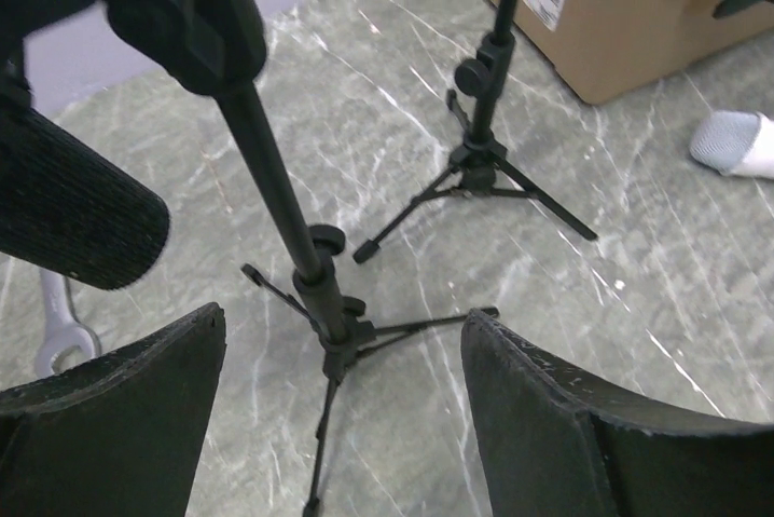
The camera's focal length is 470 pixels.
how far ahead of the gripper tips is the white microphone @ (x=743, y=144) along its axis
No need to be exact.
22 cm
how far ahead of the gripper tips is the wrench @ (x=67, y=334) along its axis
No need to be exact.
10 cm
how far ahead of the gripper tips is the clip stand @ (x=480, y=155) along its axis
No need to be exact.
19 cm
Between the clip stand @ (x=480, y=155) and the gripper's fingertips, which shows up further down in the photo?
the gripper's fingertips
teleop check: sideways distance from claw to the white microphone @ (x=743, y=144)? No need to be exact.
right 30 cm
